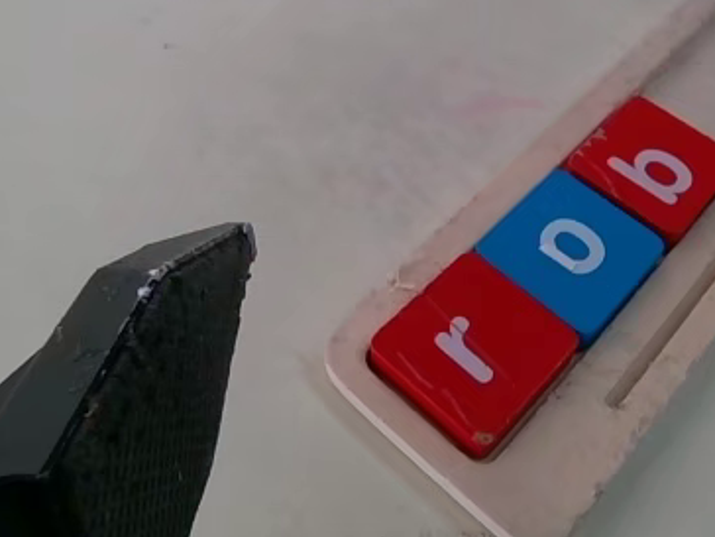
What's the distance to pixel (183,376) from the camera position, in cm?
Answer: 8.2 centimetres
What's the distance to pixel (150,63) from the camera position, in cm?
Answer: 20.5 centimetres
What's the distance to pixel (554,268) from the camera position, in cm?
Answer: 16.1 centimetres
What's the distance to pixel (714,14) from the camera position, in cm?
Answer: 20.9 centimetres
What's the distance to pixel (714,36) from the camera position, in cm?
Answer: 20.5 centimetres
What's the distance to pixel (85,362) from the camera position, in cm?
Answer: 6.9 centimetres
